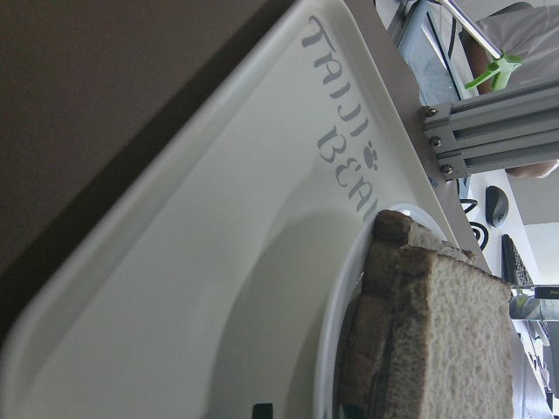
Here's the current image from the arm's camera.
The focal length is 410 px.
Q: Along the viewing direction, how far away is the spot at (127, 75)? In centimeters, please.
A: Roughly 14 centimeters.
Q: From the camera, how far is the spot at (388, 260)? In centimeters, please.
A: Roughly 18 centimeters.
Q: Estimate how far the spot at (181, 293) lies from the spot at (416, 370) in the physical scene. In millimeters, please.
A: Roughly 94 millimeters.
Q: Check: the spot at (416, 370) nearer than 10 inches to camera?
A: Yes.
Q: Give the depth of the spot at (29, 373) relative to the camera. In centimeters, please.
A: Roughly 10 centimeters.
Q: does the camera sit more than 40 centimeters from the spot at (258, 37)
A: No.
